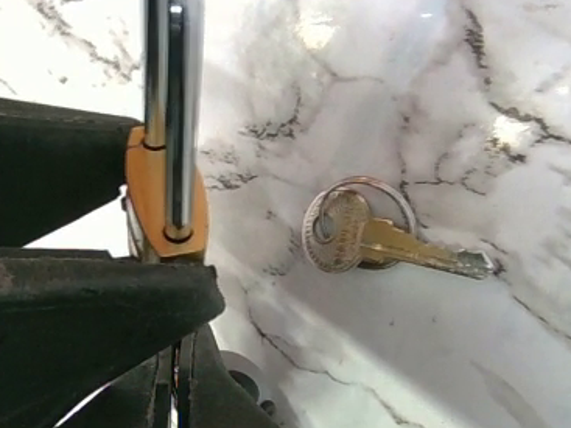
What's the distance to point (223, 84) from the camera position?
15.6 cm
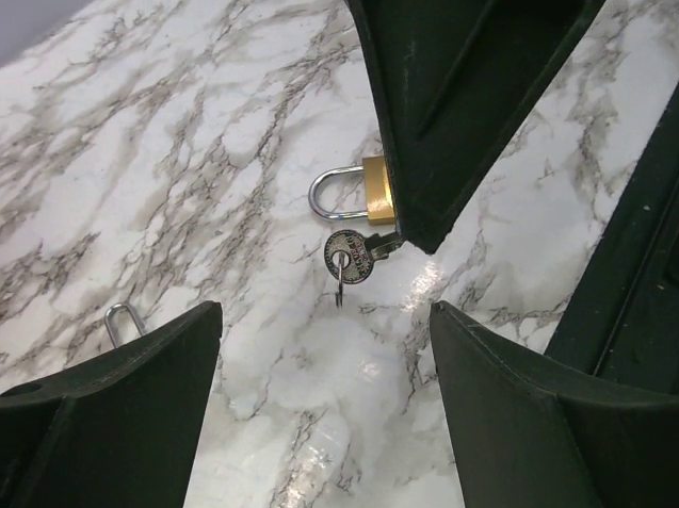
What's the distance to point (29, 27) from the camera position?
55.4 cm
